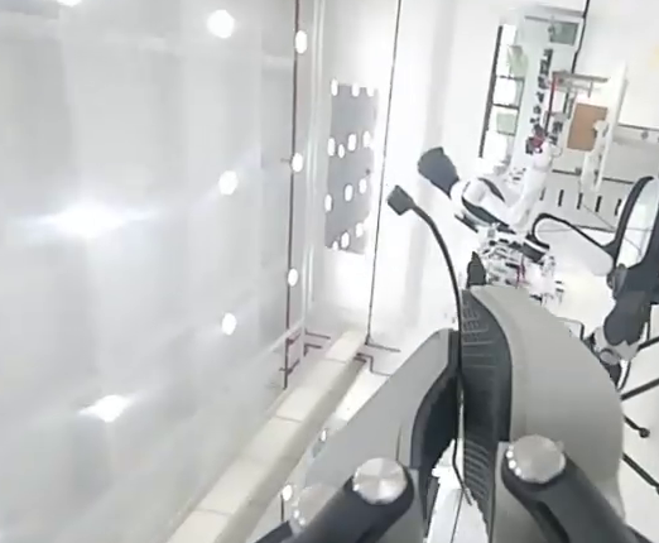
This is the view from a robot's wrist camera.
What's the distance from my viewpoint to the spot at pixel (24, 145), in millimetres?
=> Roughly 4669 millimetres.
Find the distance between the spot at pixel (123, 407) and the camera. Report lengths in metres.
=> Roughly 5.610 metres.
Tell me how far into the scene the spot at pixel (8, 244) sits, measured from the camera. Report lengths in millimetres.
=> Roughly 4616 millimetres.
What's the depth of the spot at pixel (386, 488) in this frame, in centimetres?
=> Roughly 8.4 centimetres.
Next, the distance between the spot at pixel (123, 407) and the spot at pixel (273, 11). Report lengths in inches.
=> Roughly 178.6 inches.
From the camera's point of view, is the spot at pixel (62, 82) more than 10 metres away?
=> No.
